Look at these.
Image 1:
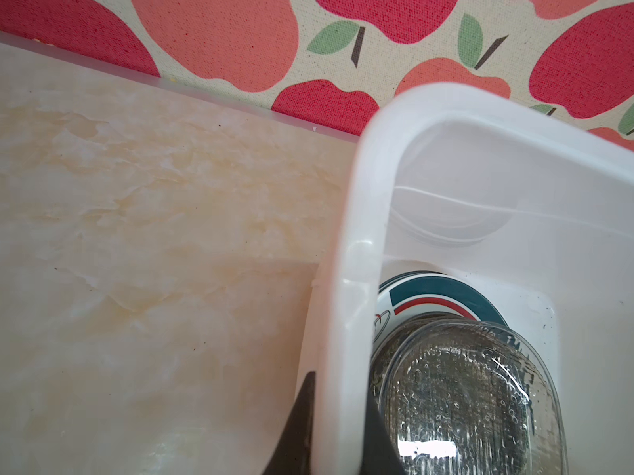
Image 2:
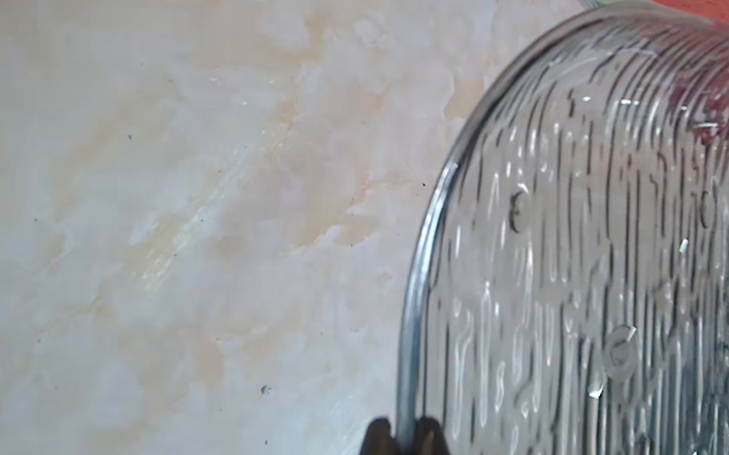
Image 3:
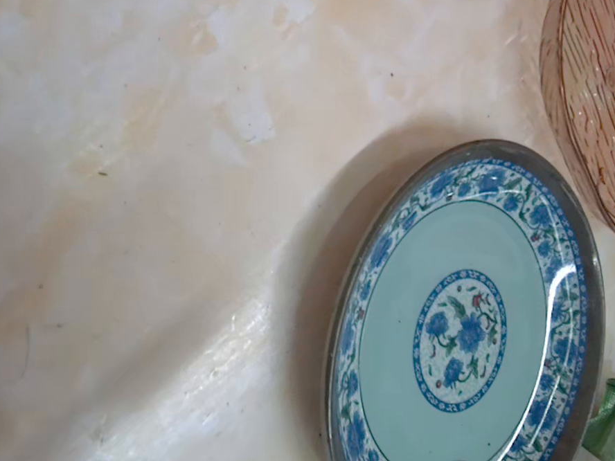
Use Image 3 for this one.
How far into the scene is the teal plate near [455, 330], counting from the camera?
192 mm
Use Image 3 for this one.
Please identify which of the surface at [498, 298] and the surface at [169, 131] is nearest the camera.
The surface at [169, 131]
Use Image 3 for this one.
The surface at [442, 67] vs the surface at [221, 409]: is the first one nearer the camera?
No
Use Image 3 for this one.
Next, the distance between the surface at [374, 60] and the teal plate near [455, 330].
104 mm
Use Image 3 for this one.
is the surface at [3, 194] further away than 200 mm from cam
No
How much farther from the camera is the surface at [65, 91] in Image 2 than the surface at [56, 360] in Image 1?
64 mm
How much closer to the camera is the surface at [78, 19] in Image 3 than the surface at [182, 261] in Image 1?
149 mm
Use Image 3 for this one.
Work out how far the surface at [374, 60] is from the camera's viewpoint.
165 mm
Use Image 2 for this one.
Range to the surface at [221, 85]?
300 mm
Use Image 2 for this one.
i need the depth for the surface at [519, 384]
120 mm
